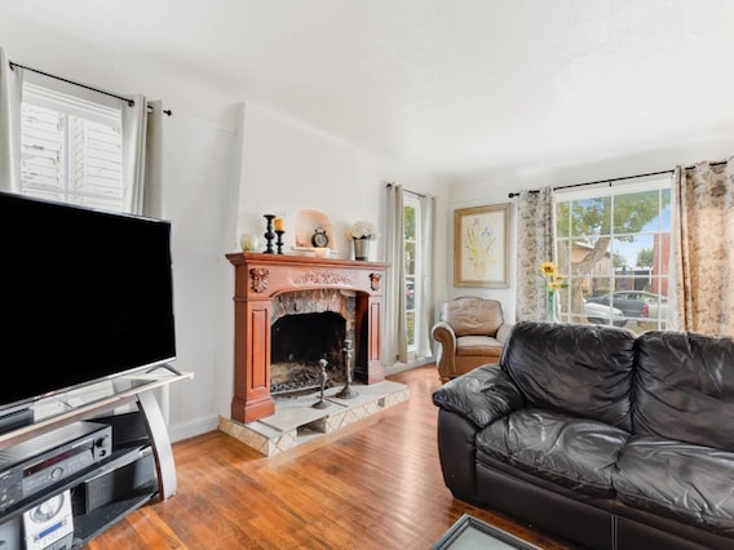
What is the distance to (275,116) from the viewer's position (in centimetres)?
316

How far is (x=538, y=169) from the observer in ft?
15.2

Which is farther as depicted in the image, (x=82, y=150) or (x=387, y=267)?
(x=387, y=267)

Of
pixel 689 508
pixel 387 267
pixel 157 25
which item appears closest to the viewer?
pixel 689 508

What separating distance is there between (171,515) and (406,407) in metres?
2.09

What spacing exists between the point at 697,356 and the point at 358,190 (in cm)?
303

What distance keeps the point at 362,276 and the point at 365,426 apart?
1.38m

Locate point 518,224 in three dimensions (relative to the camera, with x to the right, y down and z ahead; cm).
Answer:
(192, -65, 466)

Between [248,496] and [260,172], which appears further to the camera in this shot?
[260,172]

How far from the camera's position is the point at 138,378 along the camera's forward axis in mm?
1982

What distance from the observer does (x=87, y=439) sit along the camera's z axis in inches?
68.1

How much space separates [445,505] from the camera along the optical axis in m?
2.00

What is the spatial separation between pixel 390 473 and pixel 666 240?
3.73 meters

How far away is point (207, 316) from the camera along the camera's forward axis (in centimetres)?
290

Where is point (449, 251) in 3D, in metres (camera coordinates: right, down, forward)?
(1.21, -0.35, 5.46)

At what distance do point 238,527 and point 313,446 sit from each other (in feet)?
2.93

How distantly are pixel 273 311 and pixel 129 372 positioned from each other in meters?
1.27

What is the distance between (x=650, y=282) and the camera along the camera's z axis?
3.96 meters

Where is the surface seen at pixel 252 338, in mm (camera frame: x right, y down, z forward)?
(-859, 480, 2800)

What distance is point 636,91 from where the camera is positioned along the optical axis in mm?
2712

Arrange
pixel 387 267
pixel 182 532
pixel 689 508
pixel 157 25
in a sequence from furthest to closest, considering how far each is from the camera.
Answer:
pixel 387 267, pixel 157 25, pixel 182 532, pixel 689 508

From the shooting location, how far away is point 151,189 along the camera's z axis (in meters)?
2.46

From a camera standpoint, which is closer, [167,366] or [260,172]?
[167,366]
